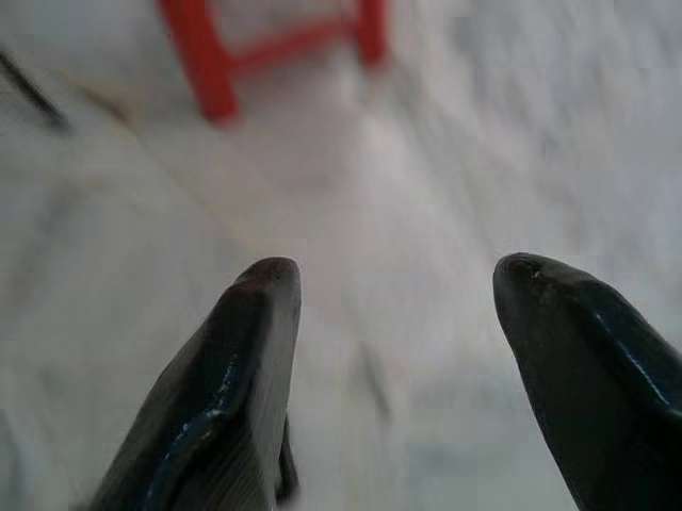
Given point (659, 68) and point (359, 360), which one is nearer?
point (359, 360)

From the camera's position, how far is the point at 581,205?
807 mm

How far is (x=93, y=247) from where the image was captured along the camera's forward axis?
32.29 inches

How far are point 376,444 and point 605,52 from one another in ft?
2.835

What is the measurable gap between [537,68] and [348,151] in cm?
41.4

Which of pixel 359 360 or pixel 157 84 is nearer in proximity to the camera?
pixel 359 360

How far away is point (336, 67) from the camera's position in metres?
0.856

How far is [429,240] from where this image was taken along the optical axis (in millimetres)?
769

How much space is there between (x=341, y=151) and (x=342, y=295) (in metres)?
0.277

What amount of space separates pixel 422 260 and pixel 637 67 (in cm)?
59.7

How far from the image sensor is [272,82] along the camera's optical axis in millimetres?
856

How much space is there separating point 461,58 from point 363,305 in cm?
52.9

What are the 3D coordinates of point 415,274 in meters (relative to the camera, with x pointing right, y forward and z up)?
(0.138, 0.748, -0.044)

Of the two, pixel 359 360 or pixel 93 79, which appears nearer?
pixel 359 360

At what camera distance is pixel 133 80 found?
0.851 meters

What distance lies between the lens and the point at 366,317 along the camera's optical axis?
728 mm

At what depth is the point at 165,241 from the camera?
818 mm

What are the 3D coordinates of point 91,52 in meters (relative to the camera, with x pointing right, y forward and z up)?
(-0.478, 0.854, 0.386)

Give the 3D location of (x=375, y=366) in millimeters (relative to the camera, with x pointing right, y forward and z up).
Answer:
(66, 704, -192)

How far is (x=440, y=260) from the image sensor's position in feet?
2.478

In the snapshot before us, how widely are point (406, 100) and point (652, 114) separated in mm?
487
